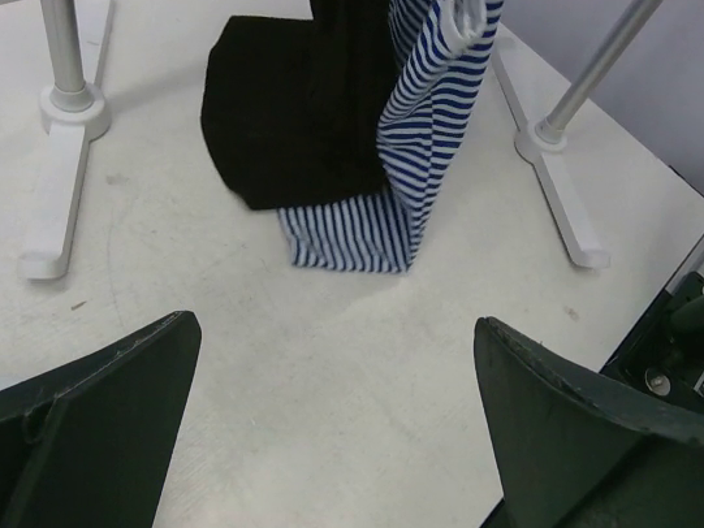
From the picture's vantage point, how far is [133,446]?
10.8 centimetres

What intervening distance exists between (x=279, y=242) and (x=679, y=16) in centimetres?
60.6

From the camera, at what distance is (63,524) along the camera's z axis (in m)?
0.082

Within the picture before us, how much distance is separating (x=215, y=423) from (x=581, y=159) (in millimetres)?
556

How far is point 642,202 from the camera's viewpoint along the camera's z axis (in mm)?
662

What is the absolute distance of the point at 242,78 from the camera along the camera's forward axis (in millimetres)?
573

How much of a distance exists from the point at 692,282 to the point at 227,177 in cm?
54.8

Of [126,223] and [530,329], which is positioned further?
[530,329]

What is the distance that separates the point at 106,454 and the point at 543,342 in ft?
1.590

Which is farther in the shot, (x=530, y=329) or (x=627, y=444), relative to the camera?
(x=530, y=329)

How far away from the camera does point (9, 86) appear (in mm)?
495

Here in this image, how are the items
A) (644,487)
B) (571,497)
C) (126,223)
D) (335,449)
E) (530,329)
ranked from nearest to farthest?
(644,487), (571,497), (335,449), (126,223), (530,329)

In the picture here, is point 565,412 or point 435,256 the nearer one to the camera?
point 565,412

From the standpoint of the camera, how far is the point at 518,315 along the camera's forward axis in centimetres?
52.3

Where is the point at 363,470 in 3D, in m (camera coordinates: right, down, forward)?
(0.009, 0.165, 0.409)

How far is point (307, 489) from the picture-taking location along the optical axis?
0.391 meters

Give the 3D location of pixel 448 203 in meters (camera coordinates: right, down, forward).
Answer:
(0.107, -0.067, 0.571)

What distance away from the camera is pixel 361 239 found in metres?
0.512

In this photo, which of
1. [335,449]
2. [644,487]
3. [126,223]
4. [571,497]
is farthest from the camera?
[126,223]

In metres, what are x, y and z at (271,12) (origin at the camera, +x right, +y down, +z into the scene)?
(-0.103, -0.321, 0.650)

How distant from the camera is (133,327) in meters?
0.416

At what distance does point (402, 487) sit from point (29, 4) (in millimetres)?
623
